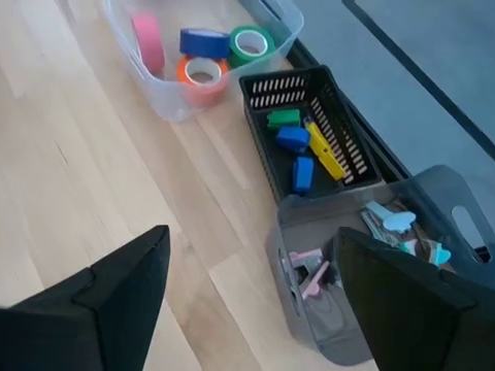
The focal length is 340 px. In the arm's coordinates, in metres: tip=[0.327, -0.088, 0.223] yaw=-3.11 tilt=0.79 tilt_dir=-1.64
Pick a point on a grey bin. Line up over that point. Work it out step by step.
Grey bin: at (340, 317)
Spot straight below the gripper: (211, 303)
Offset right in the picture ≈ 0.127 m
Offset up in the picture ≈ -0.014 m
Picture right, in the arm's axes = (cos(yaw), sin(yaw)) = (cos(-3.11), sin(-3.11)) = (-1.000, -0.032)
Picture up, in the arm's axes = (-sin(yaw), cos(yaw)) = (0.032, -1.000)
Move = offset right × picture right + offset up × picture up = 0.127 × (-1.000, -0.032) + (-0.014) × (0.032, -1.000) = (-0.127, 0.010) m
Goal = tip + move = (0.327, -0.088) + (-0.127, 0.010) = (0.200, -0.078) m
Length of the move = √((-0.127)² + 0.010²) = 0.127 m
Lined up before the move (within 0.02 m)? 0.127 ≥ 0.02, so no
